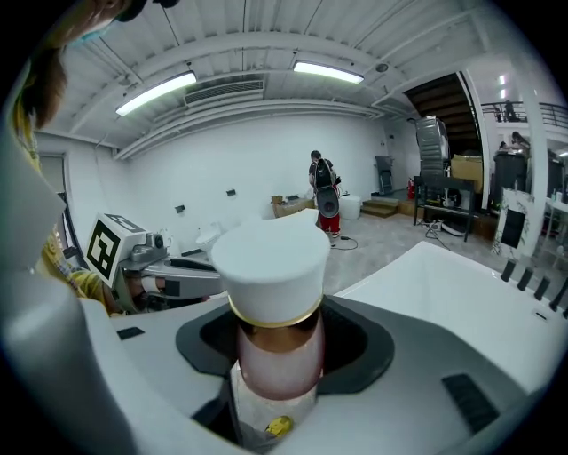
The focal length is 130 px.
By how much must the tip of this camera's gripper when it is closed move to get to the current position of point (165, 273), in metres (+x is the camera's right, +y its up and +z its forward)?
(-0.123, 0.005, 0.006)

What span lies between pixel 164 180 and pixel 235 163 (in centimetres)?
151.6

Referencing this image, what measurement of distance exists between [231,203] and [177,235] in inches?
53.54

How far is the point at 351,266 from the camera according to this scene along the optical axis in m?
1.351

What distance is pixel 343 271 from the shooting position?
4.283 feet

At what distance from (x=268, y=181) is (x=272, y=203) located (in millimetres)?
492

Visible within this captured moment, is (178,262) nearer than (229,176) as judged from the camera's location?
Yes

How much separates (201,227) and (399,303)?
8.851 feet

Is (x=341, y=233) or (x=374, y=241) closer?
(x=374, y=241)

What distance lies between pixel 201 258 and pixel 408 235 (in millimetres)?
3563

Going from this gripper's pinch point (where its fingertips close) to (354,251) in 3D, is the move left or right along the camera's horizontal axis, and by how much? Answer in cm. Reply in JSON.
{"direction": "right", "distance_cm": 88.5}

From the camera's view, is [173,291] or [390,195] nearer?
[173,291]

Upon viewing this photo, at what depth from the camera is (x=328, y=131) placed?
8.548 feet

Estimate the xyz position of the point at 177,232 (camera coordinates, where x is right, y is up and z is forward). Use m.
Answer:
(-2.279, -0.068, 2.369)

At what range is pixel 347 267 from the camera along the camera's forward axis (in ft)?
4.393

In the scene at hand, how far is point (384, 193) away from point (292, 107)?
10.111ft

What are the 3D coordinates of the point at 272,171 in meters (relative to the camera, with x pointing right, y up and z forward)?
(-0.254, 1.175, 2.579)

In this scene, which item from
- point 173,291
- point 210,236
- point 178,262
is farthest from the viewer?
point 210,236

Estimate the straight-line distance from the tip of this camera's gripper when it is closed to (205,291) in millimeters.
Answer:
91

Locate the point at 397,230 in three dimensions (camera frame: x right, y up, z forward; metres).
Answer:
(1.806, -0.024, 1.801)

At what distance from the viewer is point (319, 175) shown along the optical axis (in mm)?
1869

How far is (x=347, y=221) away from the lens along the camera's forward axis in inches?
103.76

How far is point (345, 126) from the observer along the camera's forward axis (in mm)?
2650

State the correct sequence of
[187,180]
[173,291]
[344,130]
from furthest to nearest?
1. [344,130]
2. [187,180]
3. [173,291]

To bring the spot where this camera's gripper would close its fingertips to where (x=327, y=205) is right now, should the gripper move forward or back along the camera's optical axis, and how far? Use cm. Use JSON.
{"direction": "forward", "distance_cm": 182.3}

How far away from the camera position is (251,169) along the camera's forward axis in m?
2.472

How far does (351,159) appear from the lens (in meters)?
2.893
